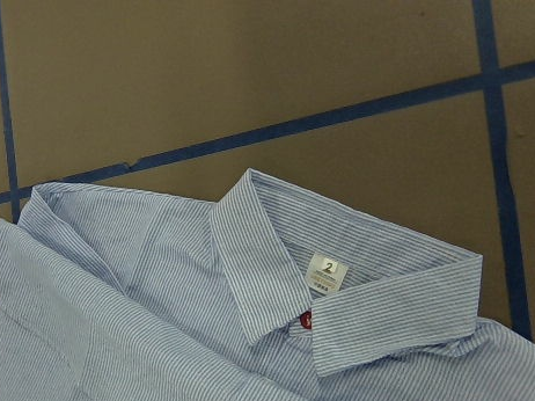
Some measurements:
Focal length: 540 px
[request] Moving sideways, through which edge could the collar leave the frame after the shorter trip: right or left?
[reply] right
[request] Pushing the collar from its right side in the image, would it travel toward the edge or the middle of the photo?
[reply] the middle
